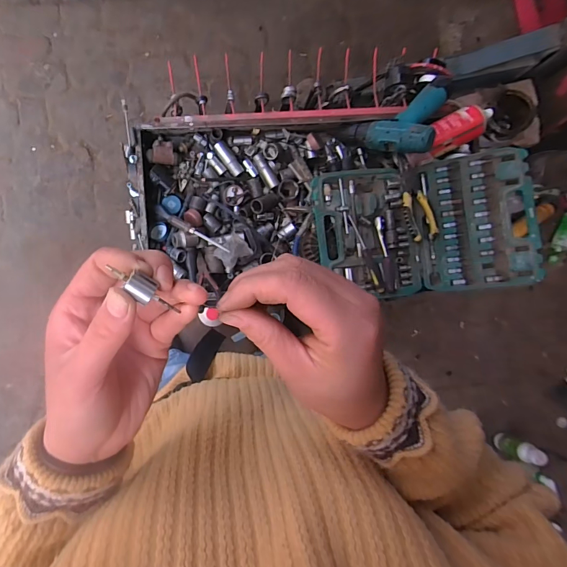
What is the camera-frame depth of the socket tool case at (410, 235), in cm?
68.9
